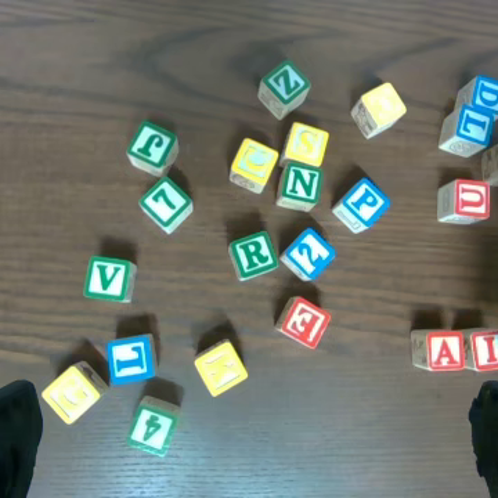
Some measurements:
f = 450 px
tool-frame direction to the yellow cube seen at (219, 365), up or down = down
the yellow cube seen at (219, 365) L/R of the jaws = left
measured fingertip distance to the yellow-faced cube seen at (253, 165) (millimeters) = 275
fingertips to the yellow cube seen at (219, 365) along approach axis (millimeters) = 189
